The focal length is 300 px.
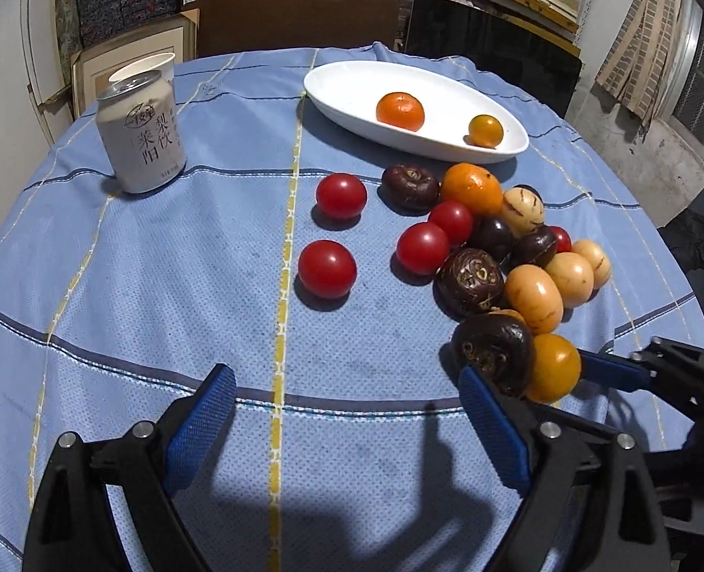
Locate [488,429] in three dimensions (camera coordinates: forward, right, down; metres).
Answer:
(0.082, 0.044, 0.046)

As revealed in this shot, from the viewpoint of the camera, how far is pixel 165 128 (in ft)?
0.546

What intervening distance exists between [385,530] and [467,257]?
147 mm

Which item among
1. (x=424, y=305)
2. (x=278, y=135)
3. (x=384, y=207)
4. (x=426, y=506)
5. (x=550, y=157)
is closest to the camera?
(x=426, y=506)

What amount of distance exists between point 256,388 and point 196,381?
30 mm

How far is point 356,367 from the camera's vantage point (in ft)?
0.469

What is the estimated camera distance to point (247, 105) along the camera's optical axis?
0.283m

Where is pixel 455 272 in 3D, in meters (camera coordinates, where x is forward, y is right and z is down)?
(0.158, 0.056, -0.007)

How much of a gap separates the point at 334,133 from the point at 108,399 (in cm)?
27.4

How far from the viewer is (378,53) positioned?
1.492ft

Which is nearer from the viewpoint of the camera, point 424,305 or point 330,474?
point 330,474

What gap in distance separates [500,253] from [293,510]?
0.604 feet

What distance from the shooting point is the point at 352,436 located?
0.406 feet

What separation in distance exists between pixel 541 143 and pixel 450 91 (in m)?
0.153

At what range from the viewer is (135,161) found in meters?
0.165

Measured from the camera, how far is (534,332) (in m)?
0.143

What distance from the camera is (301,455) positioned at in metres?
0.116

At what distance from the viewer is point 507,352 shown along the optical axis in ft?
0.391

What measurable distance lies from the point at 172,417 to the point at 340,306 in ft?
0.338

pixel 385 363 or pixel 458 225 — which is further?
pixel 458 225

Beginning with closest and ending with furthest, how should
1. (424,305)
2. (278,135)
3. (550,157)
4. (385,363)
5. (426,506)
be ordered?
1. (426,506)
2. (385,363)
3. (424,305)
4. (278,135)
5. (550,157)

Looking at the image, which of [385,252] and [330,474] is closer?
[330,474]

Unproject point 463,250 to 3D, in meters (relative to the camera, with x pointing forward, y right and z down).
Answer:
(0.167, 0.065, -0.021)
